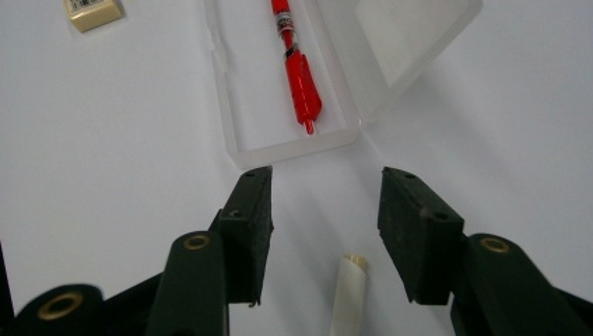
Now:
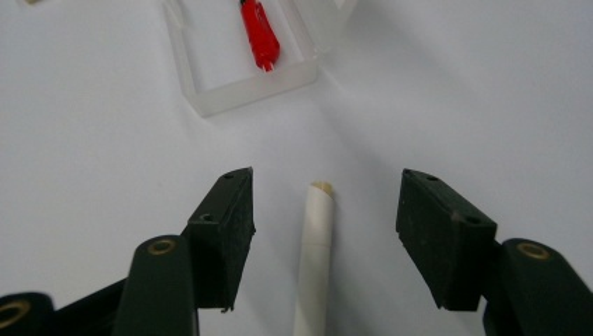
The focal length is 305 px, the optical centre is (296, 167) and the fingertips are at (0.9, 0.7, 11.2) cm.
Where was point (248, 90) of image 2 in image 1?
[288, 149]
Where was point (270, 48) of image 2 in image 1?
[312, 106]
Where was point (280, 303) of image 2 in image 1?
out of view
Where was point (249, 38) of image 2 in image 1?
[292, 93]
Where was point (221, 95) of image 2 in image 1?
[262, 153]
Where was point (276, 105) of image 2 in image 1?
[313, 164]
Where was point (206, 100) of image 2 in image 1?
[247, 157]
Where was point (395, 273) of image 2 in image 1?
out of view
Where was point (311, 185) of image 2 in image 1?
[345, 257]
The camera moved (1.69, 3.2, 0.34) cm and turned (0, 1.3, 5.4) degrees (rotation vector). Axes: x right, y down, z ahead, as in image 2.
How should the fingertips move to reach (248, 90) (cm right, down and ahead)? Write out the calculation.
Same point in image 1: (288, 149)
Lens distortion: small
Corrected for the turn = (288, 149) rotated by (0, -1.3, -5.4) degrees = (279, 150)
Parallax in y = 150 - 90 = 60 px
Pixels from centre = 150 - 167 = -17 px
Depth = (focal length * move down - pixels from centre * move ahead) / parallax = (305 * 3.2 - (-17) * 0.34) / 60 = (976 - (-5.78)) / 60 = 981.78 / 60 = 16.4 cm
Right of the camera = (x - centre x) * depth / focal length = (248 - 296) * 16.4 / 305 = -2.6 cm
Down from the camera = (y - centre y) * depth / focal length = (90 - 167) * 16.4 / 305 = -4.1 cm
From the fingertips = (right, down, depth) - fingertips = (-2.6, -4.1, 16.4) - (0.9, 0.7, 11.2) = (-3.5, -4.8, 5.2) cm
Is that point where the fingertips would close? no
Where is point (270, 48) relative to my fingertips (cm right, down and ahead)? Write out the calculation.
Same point in image 1: (312, 106)
Lens distortion: small
Corrected for the turn = (312, 106) rotated by (0, -1.3, -5.4) degrees = (299, 105)
Parallax in y = 105 - 48 = 57 px
Pixels from centre = 105 - 167 = -62 px
Depth = (focal length * move down - pixels from centre * move ahead) / parallax = (305 * 3.2 - (-62) * 0.34) / 57 = (976 - (-21.08)) / 57 = 997.08 / 57 = 17.5 cm
Right of the camera = (x - centre x) * depth / focal length = (270 - 296) * 17.5 / 305 = -1.5 cm
Down from the camera = (y - centre y) * depth / focal length = (48 - 167) * 17.5 / 305 = -6.8 cm
From the fingertips = (right, down, depth) - fingertips = (-1.5, -6.8, 17.5) - (0.9, 0.7, 11.2) = (-2.4, -7.5, 6.3) cm
Is that point where the fingertips would close? no
